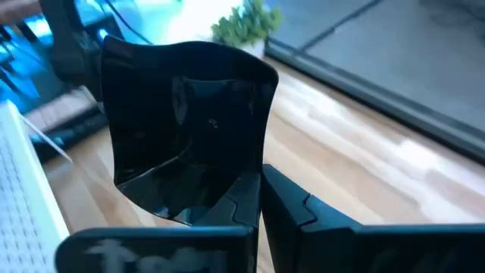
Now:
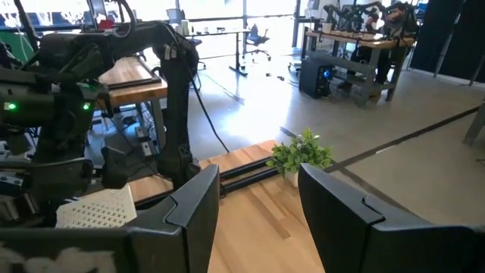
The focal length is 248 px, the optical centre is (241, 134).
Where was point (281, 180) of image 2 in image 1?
hidden
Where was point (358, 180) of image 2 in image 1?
[320, 62]
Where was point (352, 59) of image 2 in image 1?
out of view
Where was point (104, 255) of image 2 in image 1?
on the gripper
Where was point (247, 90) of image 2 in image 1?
out of view
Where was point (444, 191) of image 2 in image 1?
[401, 56]
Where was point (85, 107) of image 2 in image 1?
moved
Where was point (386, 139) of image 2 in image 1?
[345, 15]
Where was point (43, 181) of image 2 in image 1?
moved
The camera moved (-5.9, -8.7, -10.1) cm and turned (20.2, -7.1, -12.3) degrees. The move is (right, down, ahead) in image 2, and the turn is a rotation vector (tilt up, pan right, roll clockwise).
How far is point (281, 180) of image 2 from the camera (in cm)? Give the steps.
Same point in image 1: hidden, so can't triangulate
Estimated depth ~ 75.7 cm
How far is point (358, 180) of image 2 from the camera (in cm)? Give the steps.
Same point in image 1: (320, 62)
Lens distortion: small
With the camera's turn undone = (320, 62) rotated by (-20.2, 7.1, 12.3) degrees = (357, 172)
Parallax in y = 172 - 180 = -8 px, too small to triangulate
Estimated depth ~ 206.9 cm
